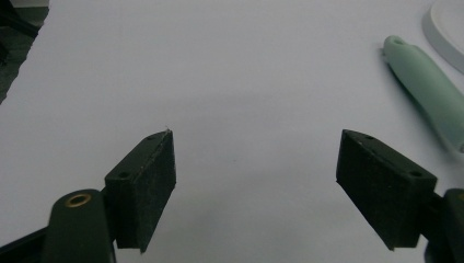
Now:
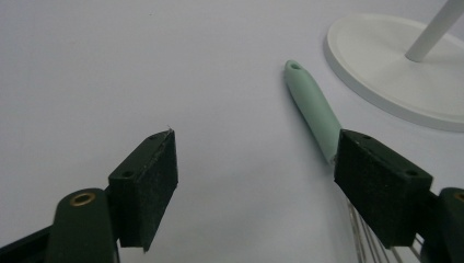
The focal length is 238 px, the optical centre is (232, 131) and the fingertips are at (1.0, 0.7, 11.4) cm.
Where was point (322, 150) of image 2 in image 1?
[439, 133]
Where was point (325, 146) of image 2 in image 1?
[448, 128]
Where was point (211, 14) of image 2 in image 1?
out of view
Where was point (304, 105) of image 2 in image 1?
[416, 83]
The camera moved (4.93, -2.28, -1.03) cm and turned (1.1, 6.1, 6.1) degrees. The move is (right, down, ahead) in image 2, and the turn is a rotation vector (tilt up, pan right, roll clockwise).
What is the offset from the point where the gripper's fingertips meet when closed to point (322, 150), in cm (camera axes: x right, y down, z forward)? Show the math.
Match in image 1: (439, 133)
Lens distortion: small
With the camera's turn undone = (439, 133) rotated by (-1.1, -6.1, -6.1) degrees = (397, 118)
Parallax in x = 397 - 322 = 75 px
Pixels from centre = 397 - 232 = 165 px
Depth = (focal length * move right - pixels from centre * move ahead) / parallax = (238 * 4.93 - 165 * (-1.03)) / 75 = (1173.34 - (-169.95)) / 75 = 1343.29 / 75 = 17.9 cm
Right of the camera = (x - centre x) * depth / focal length = (322 - 232) * 17.9 / 238 = 6.8 cm
Down from the camera = (y - centre y) * depth / focal length = (150 - 131) * 17.9 / 238 = 1.4 cm
Offset = (right, down, depth) - fingertips = (6.8, 1.4, 17.9) - (1.0, 0.7, 11.4) = (5.8, 0.7, 6.5) cm
If I closed now, would that point be between the fingertips? no
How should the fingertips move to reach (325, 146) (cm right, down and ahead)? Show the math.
Match in image 1: (448, 128)
Lens distortion: small
With the camera's turn undone = (448, 128) rotated by (-1.1, -6.1, -6.1) degrees = (404, 113)
Parallax in x = 404 - 325 = 79 px
Pixels from centre = 404 - 232 = 172 px
Depth = (focal length * move right - pixels from centre * move ahead) / parallax = (238 * 4.93 - 172 * (-1.03)) / 79 = (1173.34 - (-177.16)) / 79 = 1350.5 / 79 = 17.1 cm
Right of the camera = (x - centre x) * depth / focal length = (325 - 232) * 17.1 / 238 = 6.7 cm
Down from the camera = (y - centre y) * depth / focal length = (146 - 131) * 17.1 / 238 = 1.1 cm
Offset = (right, down, depth) - fingertips = (6.7, 1.1, 17.1) - (1.0, 0.7, 11.4) = (5.7, 0.4, 5.7) cm
If I closed now, would that point be between the fingertips? no
